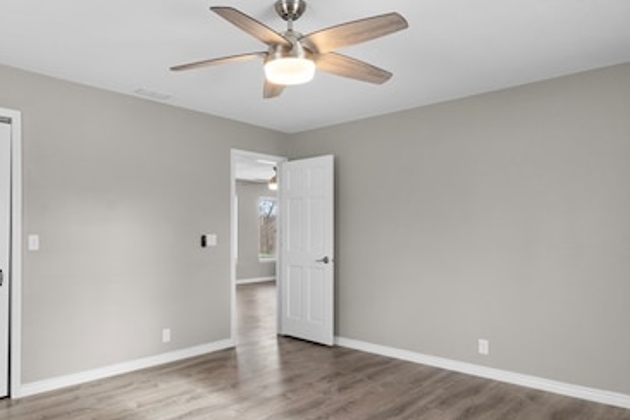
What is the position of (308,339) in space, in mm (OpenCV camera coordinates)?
(-104, 1556, 5341)

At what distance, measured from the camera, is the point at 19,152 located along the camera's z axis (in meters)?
3.32

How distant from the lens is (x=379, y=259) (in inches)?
198

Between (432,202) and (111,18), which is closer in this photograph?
(111,18)

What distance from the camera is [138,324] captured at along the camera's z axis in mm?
4054

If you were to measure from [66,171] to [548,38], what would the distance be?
3.70 meters

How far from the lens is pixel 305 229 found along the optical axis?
215 inches

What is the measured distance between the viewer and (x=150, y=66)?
3.45 meters

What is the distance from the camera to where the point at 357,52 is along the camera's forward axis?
339cm

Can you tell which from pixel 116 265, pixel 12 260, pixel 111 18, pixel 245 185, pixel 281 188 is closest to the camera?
pixel 111 18

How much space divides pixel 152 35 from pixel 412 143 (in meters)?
2.85

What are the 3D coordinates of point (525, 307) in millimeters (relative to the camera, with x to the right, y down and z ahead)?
(1772, 853, 4127)

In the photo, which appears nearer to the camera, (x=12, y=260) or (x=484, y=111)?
(x=12, y=260)

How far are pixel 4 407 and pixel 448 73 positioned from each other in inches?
169

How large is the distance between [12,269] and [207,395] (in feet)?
5.96

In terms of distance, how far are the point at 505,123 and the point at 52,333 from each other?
4287mm

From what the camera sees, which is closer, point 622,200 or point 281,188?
point 622,200

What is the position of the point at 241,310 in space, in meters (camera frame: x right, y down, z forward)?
(-1.25, 1.67, 7.31)

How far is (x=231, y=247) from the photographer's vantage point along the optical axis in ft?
16.4

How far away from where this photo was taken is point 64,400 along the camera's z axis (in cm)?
320

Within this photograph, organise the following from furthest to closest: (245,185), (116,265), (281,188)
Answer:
(245,185) > (281,188) > (116,265)

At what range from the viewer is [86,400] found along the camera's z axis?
3.22 metres

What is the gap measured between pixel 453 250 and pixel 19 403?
3959 millimetres
